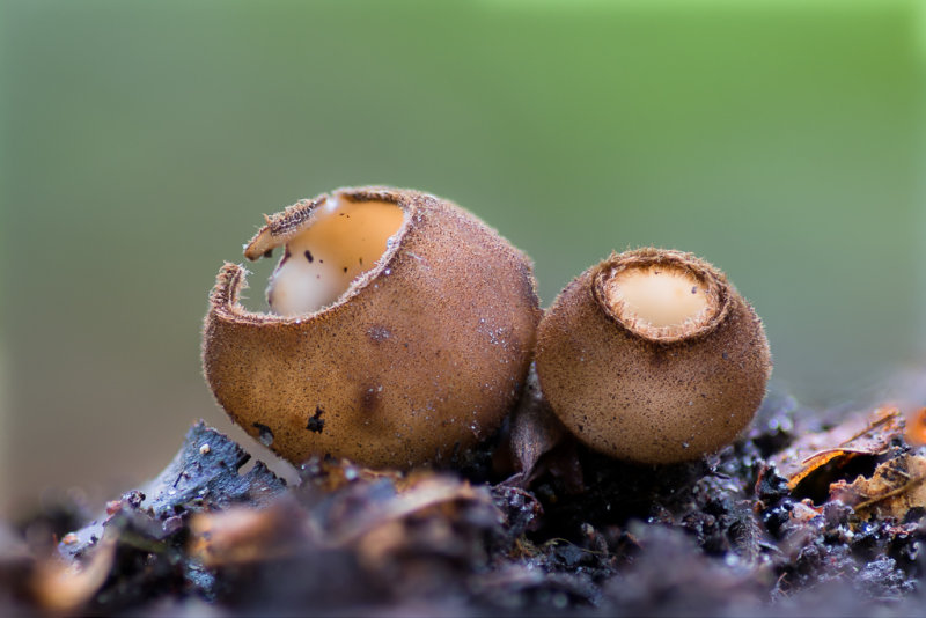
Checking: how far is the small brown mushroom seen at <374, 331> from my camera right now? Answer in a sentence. The camera depth at the small brown mushroom seen at <374, 331> is 66mm.
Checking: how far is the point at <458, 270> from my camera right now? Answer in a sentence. The camera depth at the point at <458, 270> is 69mm.
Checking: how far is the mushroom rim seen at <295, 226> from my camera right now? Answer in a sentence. The camera depth at the mushroom rim seen at <295, 226> is 74mm.
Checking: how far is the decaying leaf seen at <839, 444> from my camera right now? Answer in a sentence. The camera depth at the decaying leaf seen at <839, 444> is 75mm.
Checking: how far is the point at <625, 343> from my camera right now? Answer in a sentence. The camera depth at the point at <625, 343> is 66mm.
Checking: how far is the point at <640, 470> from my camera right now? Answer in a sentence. The camera depth at the point at <640, 470> is 72mm.
